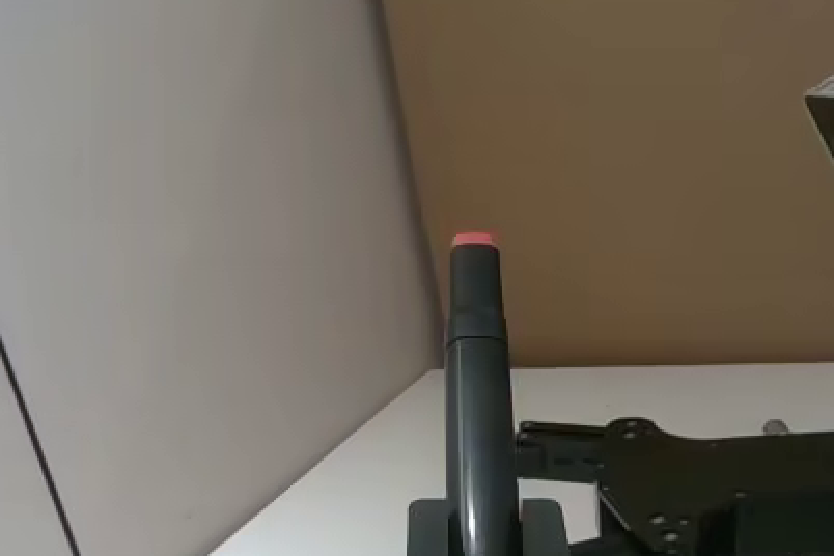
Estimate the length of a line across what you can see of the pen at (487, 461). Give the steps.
True size ≈ 1.5 cm
Opposite edges: (446, 463), (514, 460)
Size in the image = √((514 - 446)² + (463 - 460)²) = 68 px
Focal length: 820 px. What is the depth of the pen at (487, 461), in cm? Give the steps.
Distance from the camera = focal length · true size / size in the image = 820 · 1.5 / 68 = 18.1 cm
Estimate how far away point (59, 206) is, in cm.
46.0
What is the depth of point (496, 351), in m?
0.188
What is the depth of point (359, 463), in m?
0.654
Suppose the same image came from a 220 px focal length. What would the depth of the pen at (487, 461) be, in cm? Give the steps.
Distance from the camera = focal length · true size / size in the image = 220 · 1.5 / 68 = 4.9 cm
